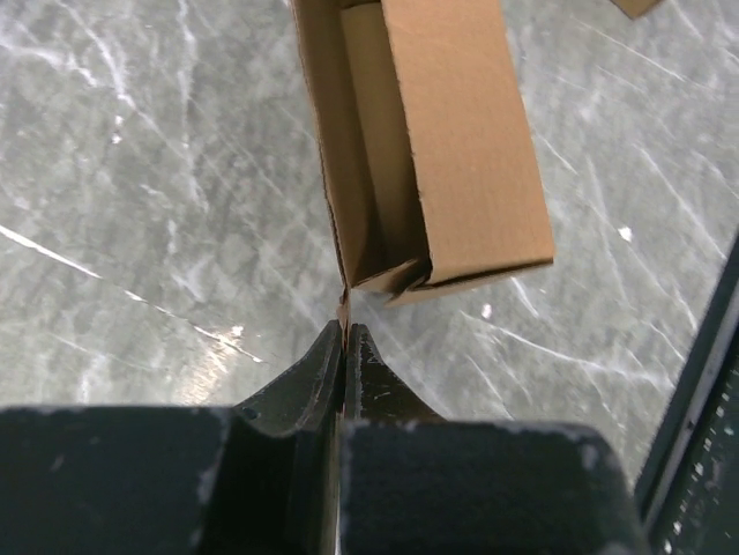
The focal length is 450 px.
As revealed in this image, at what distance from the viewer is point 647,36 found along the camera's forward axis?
0.30 meters

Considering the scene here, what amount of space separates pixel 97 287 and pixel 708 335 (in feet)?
1.21

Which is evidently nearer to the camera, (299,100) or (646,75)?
(299,100)

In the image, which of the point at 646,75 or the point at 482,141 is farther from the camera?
the point at 646,75

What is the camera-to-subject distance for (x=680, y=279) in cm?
28.9

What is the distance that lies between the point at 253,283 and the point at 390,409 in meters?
0.18

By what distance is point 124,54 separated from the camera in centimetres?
24.5

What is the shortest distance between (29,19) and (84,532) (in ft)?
1.01

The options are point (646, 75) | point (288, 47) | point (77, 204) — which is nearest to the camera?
point (77, 204)

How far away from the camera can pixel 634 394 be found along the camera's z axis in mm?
278

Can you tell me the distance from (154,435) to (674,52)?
15.16 inches

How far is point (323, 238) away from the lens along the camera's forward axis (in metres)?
0.26

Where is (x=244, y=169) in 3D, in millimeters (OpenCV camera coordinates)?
(-69, -62, 250)

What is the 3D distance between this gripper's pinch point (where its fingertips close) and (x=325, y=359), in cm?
4.2

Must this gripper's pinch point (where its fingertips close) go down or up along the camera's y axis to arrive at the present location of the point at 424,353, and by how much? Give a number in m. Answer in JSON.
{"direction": "down", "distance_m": 0.024}

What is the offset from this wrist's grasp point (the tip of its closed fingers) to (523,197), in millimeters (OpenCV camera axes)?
(58, -46, 3)

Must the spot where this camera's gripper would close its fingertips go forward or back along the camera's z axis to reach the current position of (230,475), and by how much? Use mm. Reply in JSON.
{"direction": "back", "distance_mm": 112}

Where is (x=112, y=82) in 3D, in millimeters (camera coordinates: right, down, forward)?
(-139, -107, 243)

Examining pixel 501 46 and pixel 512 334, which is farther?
pixel 512 334

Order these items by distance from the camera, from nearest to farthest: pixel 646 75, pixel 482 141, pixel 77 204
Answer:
pixel 482 141 < pixel 77 204 < pixel 646 75

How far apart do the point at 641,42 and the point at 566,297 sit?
0.18 meters

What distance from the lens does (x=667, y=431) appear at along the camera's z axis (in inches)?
11.09

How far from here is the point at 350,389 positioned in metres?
0.09

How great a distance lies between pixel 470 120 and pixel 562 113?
6.53 inches

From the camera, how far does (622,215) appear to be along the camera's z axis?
0.29 meters

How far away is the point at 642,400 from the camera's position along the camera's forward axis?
0.915 ft

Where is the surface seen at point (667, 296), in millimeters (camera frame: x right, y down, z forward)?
(192, 10, 287)
